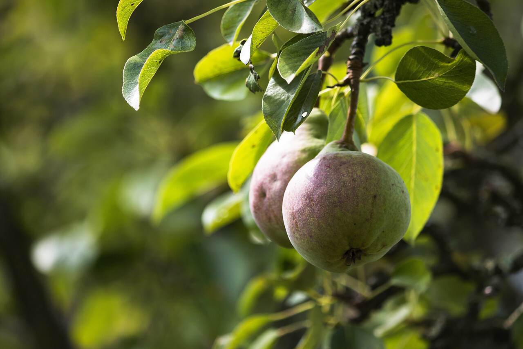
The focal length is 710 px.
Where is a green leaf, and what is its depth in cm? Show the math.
Location: (416, 165)
Edge pixels: (412, 115), (412, 242)
Span in pixels = 242 - 115 = 127 px
Real span ≈ 7.0 cm
Depth = focal length * real span / span in pixels = 710 * 7.0 / 127 = 39.1 cm
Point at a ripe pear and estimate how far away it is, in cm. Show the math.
Location: (282, 173)
Edge pixels: (258, 226), (315, 108)
Span in pixels = sqrt((315 - 258)^2 + (226 - 108)^2) = 131 px
Real span ≈ 6.3 cm
Depth = focal length * real span / span in pixels = 710 * 6.3 / 131 = 34.1 cm
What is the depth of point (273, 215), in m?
0.335
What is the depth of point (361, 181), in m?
0.294
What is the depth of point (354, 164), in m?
0.298
